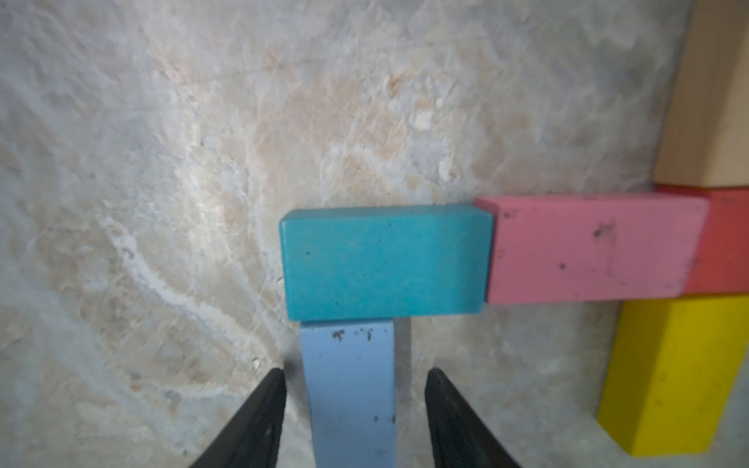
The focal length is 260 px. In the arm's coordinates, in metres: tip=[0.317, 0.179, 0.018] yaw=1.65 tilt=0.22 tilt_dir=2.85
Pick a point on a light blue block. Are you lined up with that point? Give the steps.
Light blue block: pixel (348, 405)
Where the gripper would land: (359, 383)
Offset right in the image ≈ -0.004 m
Offset up in the image ≈ 0.002 m
Image right, in the arm's axes = (cos(yaw), sin(yaw)) = (cos(1.65), sin(1.65)) = (-0.079, 0.997)
Image up, in the arm's axes = (-sin(yaw), cos(yaw)) = (-0.997, -0.079)
Move = offset right × image right + offset up × image up = -0.004 × (-0.079, 0.997) + 0.002 × (-0.997, -0.079) = (-0.002, -0.004) m
New position = tip + move = (0.317, 0.179) + (-0.002, -0.004) = (0.315, 0.175) m
Length of the move = √((-0.002)² + (-0.004)²) = 0.004 m
Lined up (within 0.02 m)? 0.004 < 0.02, so yes
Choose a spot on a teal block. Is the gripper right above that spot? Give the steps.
Teal block: pixel (385, 263)
Where the gripper would land: (359, 383)
Offset right in the image ≈ 0.007 m
Offset up in the image ≈ 0.047 m
Image right, in the arm's axes = (cos(yaw), sin(yaw)) = (cos(1.65), sin(1.65)) = (-0.079, 0.997)
Image up, in the arm's axes = (-sin(yaw), cos(yaw)) = (-0.997, -0.079)
Move = offset right × image right + offset up × image up = 0.007 × (-0.079, 0.997) + 0.047 × (-0.997, -0.079) = (-0.047, 0.003) m
New position = tip + move = (0.317, 0.179) + (-0.047, 0.003) = (0.270, 0.182) m
Length of the move = √((-0.047)² + 0.003²) = 0.047 m
Lined up (within 0.02 m)? 0.047 ≥ 0.02, so no
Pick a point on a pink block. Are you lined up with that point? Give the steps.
Pink block: pixel (587, 246)
Where the gripper would land: (359, 383)
Offset right in the image ≈ 0.065 m
Offset up in the image ≈ 0.052 m
Image right, in the arm's axes = (cos(yaw), sin(yaw)) = (cos(1.65), sin(1.65)) = (-0.079, 0.997)
Image up, in the arm's axes = (-sin(yaw), cos(yaw)) = (-0.997, -0.079)
Move = offset right × image right + offset up × image up = 0.065 × (-0.079, 0.997) + 0.052 × (-0.997, -0.079) = (-0.057, 0.061) m
New position = tip + move = (0.317, 0.179) + (-0.057, 0.061) = (0.260, 0.240) m
Length of the move = √((-0.057)² + 0.061²) = 0.083 m
Lined up (within 0.02 m)? 0.083 ≥ 0.02, so no
